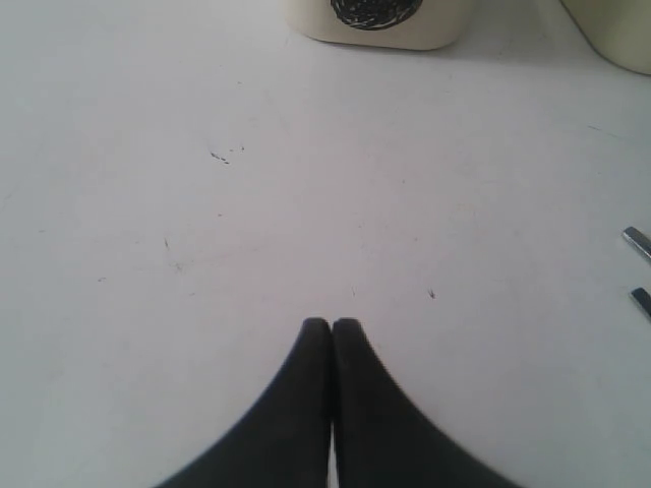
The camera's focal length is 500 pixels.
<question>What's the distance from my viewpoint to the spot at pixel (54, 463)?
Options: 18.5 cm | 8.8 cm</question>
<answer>18.5 cm</answer>
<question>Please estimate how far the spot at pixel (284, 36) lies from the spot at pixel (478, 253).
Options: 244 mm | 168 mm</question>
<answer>244 mm</answer>
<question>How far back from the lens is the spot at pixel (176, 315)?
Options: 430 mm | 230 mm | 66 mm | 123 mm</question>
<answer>230 mm</answer>
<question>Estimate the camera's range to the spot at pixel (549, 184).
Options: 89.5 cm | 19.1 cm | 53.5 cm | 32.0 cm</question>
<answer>32.0 cm</answer>
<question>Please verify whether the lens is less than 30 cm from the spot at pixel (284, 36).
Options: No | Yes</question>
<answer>No</answer>
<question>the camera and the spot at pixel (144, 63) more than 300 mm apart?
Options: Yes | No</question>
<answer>Yes</answer>
